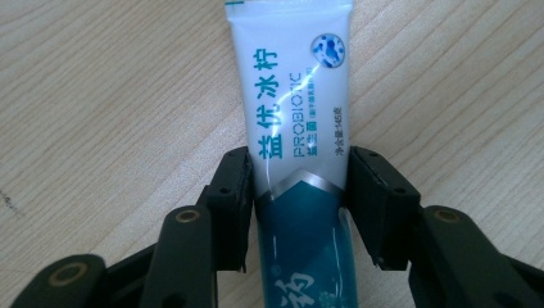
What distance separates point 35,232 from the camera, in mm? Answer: 121 mm
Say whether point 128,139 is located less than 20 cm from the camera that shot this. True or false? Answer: true
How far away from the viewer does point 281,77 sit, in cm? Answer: 8.1 cm
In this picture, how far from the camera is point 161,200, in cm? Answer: 11.7 cm
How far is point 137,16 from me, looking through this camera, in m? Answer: 0.114 m
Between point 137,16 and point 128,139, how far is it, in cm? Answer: 5.1 cm
